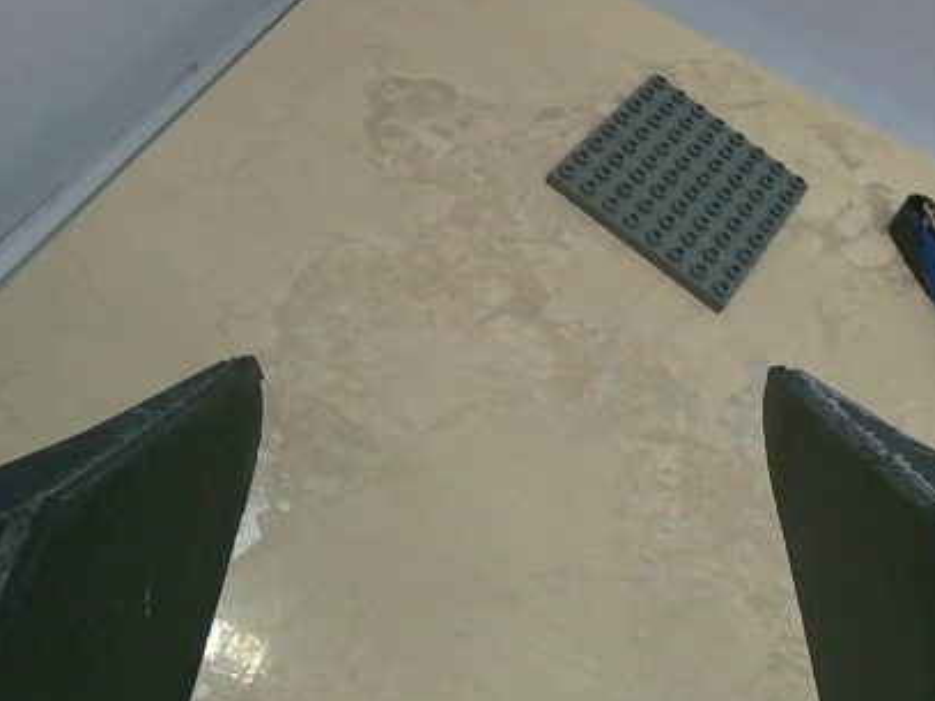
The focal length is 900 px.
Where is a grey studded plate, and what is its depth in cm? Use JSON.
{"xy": [667, 175], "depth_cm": 55.2}
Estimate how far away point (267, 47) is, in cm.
53.0
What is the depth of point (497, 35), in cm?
59.2
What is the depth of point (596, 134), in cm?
55.3
